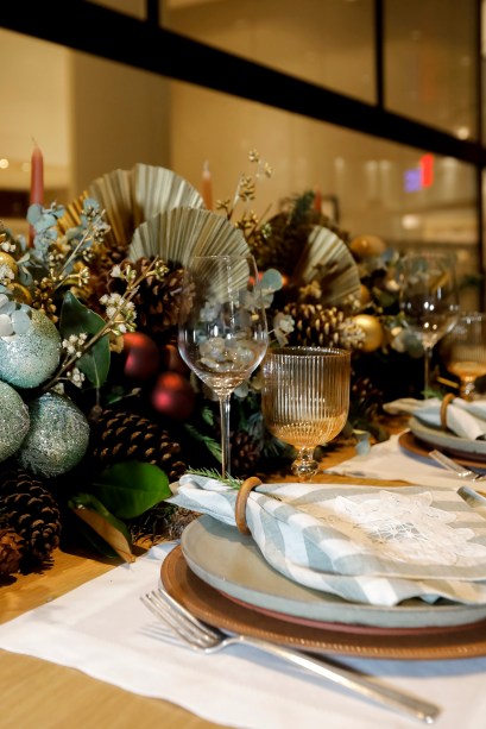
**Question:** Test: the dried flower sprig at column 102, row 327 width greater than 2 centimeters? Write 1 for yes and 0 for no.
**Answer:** 1

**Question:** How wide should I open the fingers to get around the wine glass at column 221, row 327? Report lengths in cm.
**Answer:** roughly 8.2 centimeters

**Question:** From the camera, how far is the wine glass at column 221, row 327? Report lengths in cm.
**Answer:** It's roughly 120.1 centimeters from the lens.

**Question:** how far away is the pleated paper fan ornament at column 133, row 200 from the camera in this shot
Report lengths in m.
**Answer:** I'd say 1.481 meters.

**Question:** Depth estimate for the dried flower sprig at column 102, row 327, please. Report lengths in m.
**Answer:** 1.228 meters.

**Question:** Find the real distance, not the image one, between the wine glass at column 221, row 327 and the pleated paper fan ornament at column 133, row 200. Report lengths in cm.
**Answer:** Estimated: 33.7 centimeters.

